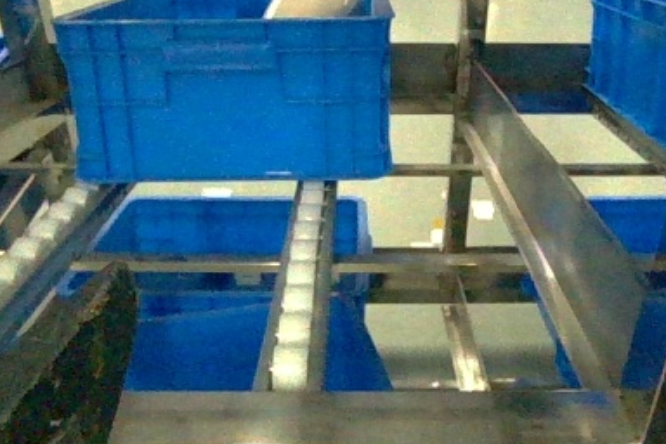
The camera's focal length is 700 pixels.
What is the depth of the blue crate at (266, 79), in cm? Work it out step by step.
Physical size ~ 29.9 cm
Opposite edges: (72, 82), (390, 78)
Apparent size = sqrt((390 - 72)**2 + (82 - 78)**2) = 318 px
Distance from the camera = focal length * physical size / apparent size = 700 * 29.9 / 318 = 65.8 cm
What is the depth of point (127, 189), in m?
0.783
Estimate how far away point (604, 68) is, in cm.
100.7
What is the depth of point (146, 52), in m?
0.643
